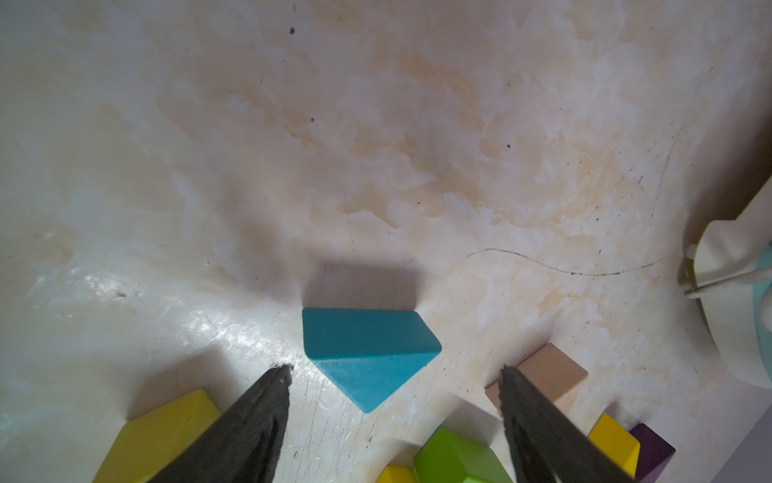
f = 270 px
[request] If this shot were printed on clear film and looked at from the back, would the smooth green wooden block at pixel <451, 460> appear on the right or left of the yellow cube at pixel <615, 441>?
[reply] right
[request] Do you disagree or agree: the gripper isn't to the right of the yellow cube at pixel <615, 441> in the wrist camera image.
[reply] agree
[request] Suppose someone stood far beyond both objects, looking straight back toward the camera. Which would be nearer to them, the yellow cube at pixel <615, 441> or the smooth green wooden block at pixel <451, 460>?
[reply] the yellow cube
